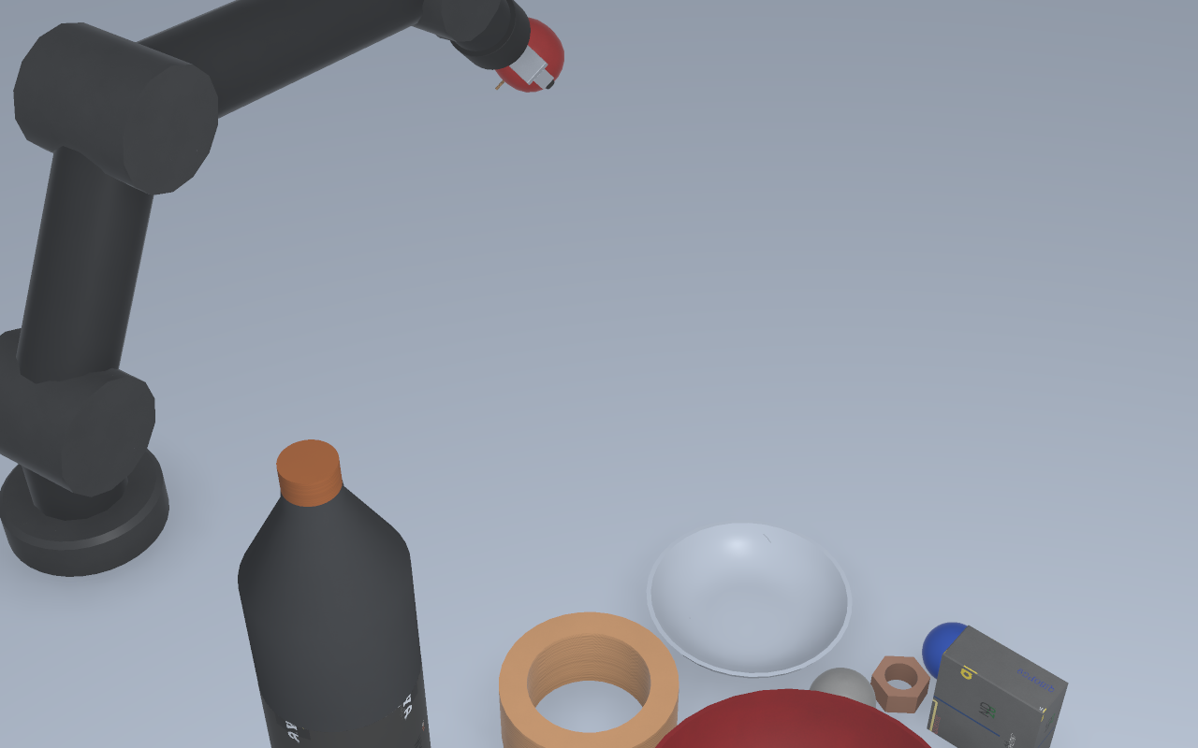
At what distance from the camera does the bottle at <332, 615> appear?
A) 475 mm B) 863 mm C) 262 mm
Answer: B
More than 440 mm between the camera and the box at <993, 697>?
A) Yes B) No
Answer: A
What's the z-distance of the nut at <903, 673> from the camera?
A) 4776 mm B) 2324 mm C) 1130 mm
Answer: C
